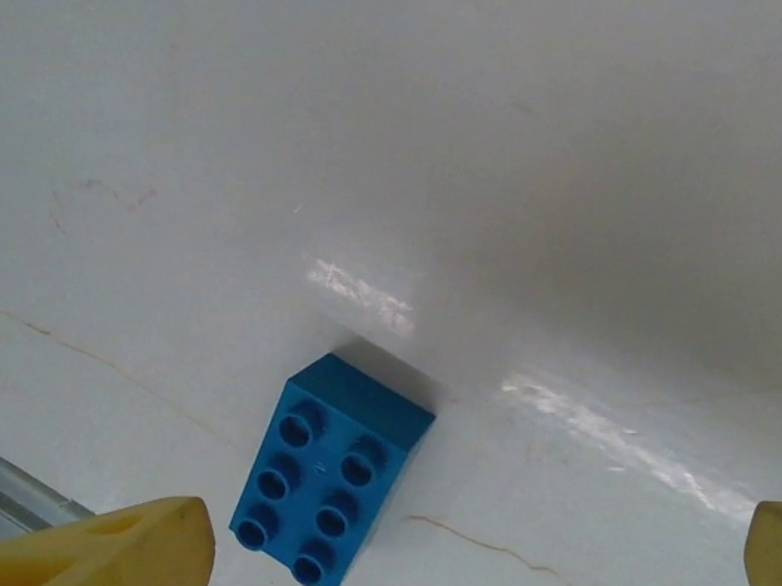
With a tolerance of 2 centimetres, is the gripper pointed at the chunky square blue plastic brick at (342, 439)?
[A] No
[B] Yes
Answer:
[A]
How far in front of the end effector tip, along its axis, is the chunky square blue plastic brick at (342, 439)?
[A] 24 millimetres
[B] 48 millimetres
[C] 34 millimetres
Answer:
[C]
